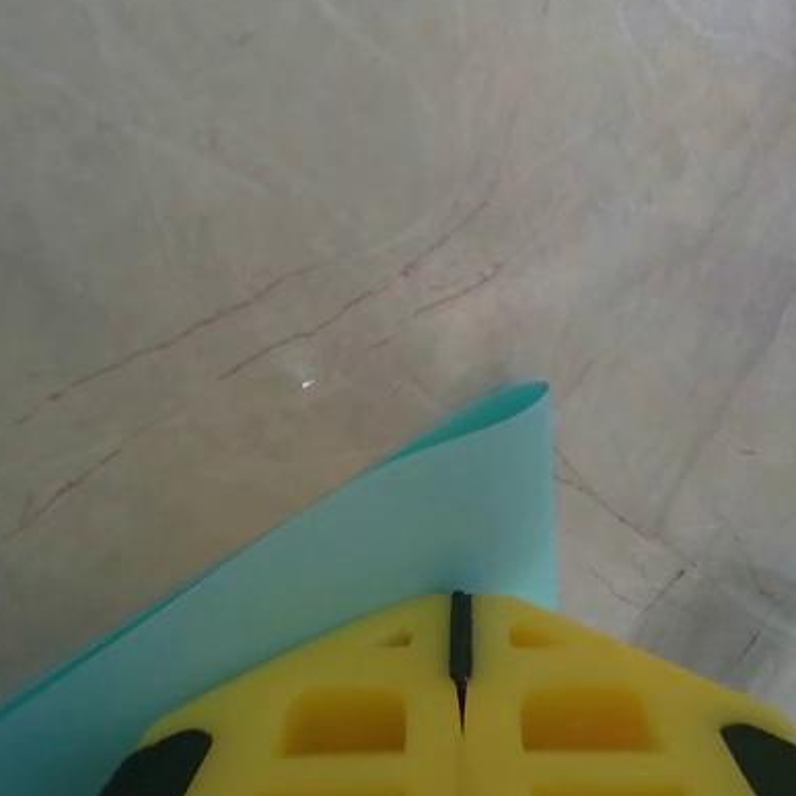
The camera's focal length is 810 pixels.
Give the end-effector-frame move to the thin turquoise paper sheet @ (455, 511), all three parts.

left by 1 millimeter; up by 17 millimeters; forward by 2 millimeters

